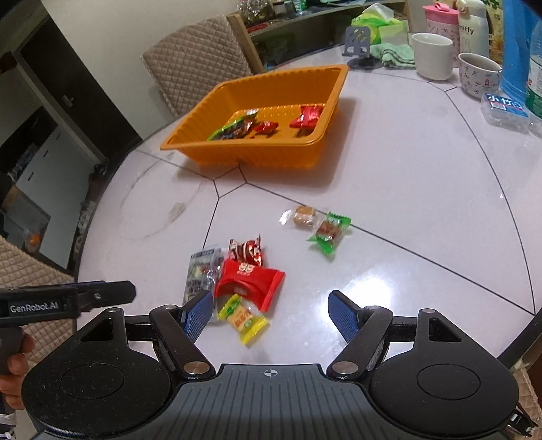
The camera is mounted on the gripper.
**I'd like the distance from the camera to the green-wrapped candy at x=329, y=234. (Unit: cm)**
24.4 centimeters

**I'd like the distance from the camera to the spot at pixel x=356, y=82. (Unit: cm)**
41.2 centimeters

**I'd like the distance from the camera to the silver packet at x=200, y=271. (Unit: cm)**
26.5 centimeters

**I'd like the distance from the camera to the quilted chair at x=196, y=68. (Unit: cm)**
94.8 centimeters

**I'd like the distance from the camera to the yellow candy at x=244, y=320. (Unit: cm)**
23.0 centimeters

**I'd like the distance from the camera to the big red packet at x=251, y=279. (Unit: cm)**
23.5 centimeters

